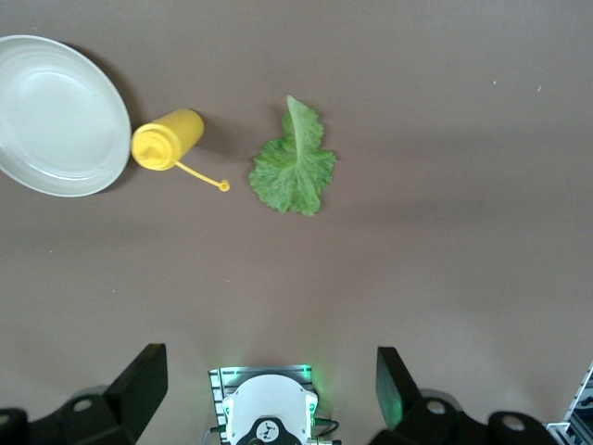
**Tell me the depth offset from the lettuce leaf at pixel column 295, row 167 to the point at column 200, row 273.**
3.6 inches

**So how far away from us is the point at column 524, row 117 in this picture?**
19.6 inches

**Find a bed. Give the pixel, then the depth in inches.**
This photo doesn't show any bed.

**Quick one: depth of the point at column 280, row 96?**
18.7 inches

